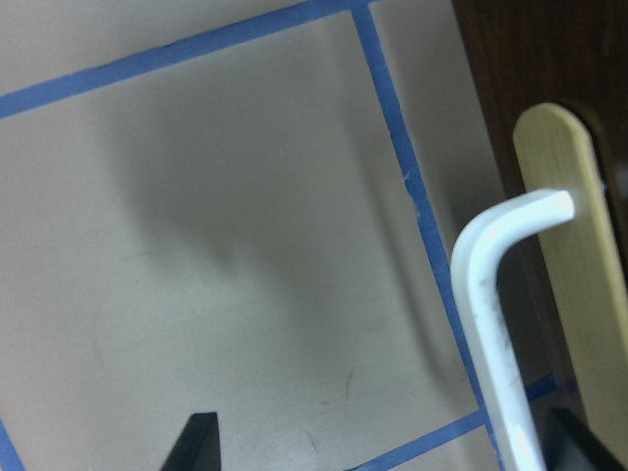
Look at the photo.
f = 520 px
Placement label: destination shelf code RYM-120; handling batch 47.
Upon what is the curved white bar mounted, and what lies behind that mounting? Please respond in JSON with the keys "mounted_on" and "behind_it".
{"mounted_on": "a yellowish, brass-coloured strip with a rounded end", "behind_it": "a dark brown surface"}
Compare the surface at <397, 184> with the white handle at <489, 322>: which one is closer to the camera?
the white handle at <489, 322>
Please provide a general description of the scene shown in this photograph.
The photograph shows a pale grey surface marked with blue lines. On the right, a white handle is fixed to a brass-coloured strip on a dark brown surface. Dark parts, apparently belonging to the gripper, are visible along the bottom edge.
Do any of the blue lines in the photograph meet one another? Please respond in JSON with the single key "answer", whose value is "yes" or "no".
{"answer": "yes"}
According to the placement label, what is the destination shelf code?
RYM-120
